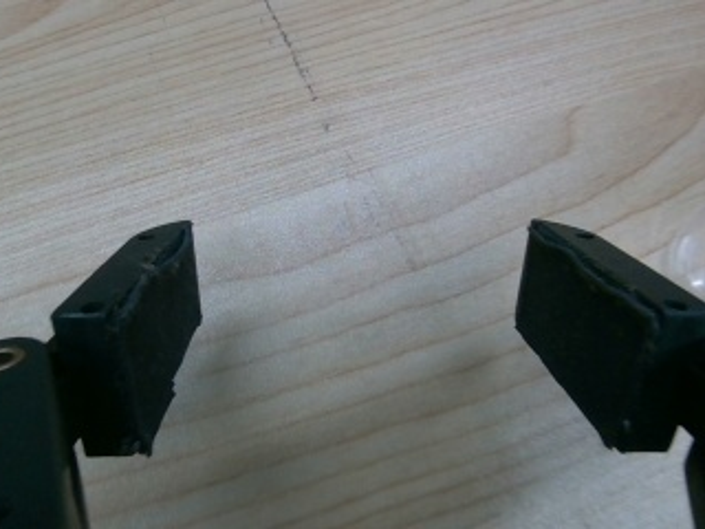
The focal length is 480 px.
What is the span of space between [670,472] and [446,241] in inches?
2.81

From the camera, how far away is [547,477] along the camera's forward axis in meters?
0.11

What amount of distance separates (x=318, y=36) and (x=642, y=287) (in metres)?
0.12

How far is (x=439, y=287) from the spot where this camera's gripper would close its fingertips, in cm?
2.8

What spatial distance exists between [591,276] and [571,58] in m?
0.10

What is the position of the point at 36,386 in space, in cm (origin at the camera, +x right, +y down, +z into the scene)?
(-4.0, 1.6, 5.8)

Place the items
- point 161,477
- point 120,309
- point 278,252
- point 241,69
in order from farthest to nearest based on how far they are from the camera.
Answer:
point 241,69 → point 278,252 → point 161,477 → point 120,309

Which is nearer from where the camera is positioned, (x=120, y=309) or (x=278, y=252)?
(x=120, y=309)

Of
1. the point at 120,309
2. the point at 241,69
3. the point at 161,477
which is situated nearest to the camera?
the point at 120,309

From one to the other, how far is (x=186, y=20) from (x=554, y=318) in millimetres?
137

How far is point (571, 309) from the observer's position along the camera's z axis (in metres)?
0.09

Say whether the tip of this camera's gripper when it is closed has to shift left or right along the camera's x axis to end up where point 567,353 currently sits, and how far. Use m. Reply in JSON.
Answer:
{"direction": "right", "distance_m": 0.039}

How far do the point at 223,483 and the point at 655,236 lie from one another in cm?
12.5

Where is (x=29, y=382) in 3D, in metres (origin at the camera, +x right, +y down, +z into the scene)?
(-0.042, 0.015, 0.059)

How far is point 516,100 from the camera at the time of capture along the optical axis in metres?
0.14

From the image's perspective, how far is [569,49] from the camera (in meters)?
0.15

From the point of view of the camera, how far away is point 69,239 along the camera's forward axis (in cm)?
11.7

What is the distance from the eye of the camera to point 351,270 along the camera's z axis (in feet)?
0.40

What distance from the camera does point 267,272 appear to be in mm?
118

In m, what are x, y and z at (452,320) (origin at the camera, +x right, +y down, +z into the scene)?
(0.024, 0.014, 0.118)

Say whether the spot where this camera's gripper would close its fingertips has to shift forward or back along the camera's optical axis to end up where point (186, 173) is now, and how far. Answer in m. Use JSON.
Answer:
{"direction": "forward", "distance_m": 0.019}

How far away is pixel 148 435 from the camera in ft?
0.24

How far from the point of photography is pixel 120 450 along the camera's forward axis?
7.1 cm

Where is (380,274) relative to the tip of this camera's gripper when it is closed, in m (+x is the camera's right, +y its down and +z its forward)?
(0.008, 0.007, 0.013)

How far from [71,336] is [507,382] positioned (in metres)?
0.09

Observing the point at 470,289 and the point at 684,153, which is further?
the point at 684,153

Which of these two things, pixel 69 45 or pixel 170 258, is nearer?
pixel 170 258
